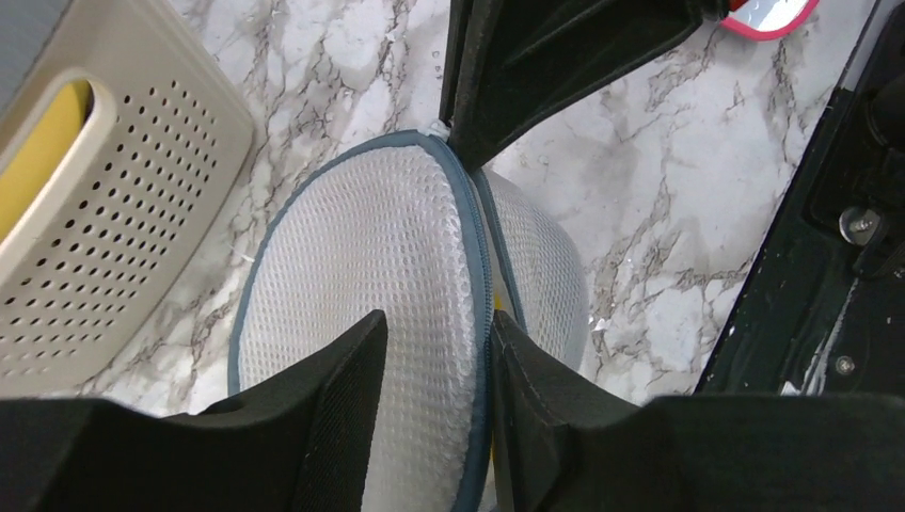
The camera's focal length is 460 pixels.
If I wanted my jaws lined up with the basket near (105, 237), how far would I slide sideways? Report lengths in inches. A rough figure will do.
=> left 7 in
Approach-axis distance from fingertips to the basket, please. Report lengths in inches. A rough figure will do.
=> ~3 in
